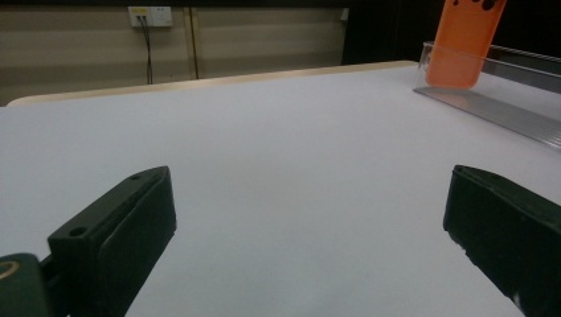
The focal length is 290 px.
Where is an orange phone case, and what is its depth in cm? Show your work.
Pixel: (470, 17)
Edge pixels: (437, 34), (488, 48)
Size in the image = √((488 - 437)² + (48 - 34)²) = 53 px
True size ≈ 7.2 cm
Depth = focal length × true size / size in the image = 290 × 7.2 / 53 = 39.4 cm
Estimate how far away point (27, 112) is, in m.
0.323
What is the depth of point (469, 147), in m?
0.312
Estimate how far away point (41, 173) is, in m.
0.237
